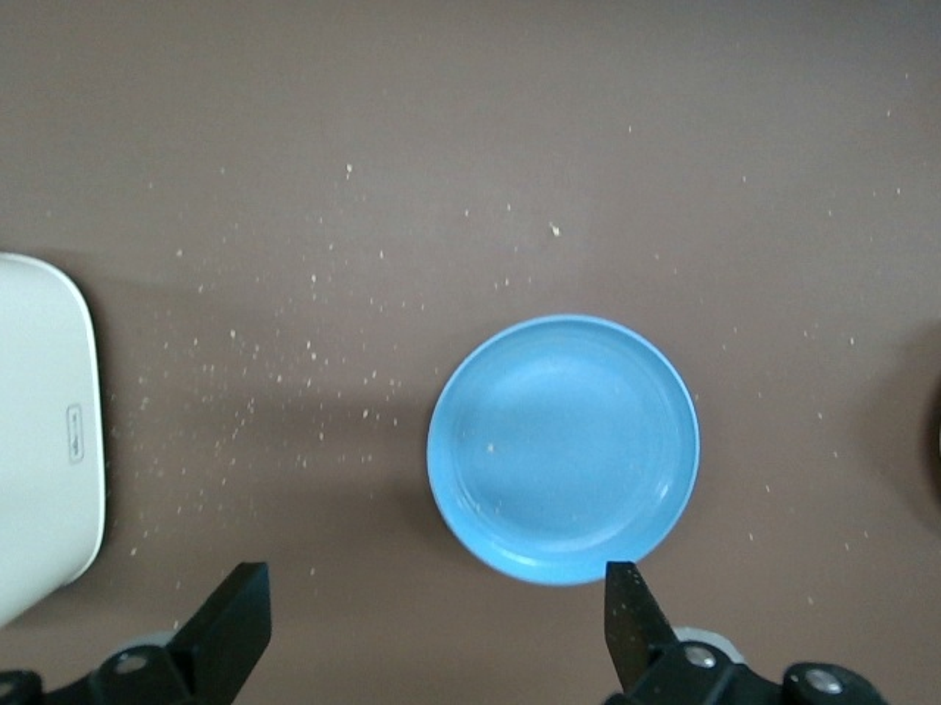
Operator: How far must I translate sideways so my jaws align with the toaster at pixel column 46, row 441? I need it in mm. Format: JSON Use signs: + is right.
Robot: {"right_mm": -247}
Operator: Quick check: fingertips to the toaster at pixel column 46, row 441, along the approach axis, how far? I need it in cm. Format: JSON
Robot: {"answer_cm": 17.3}
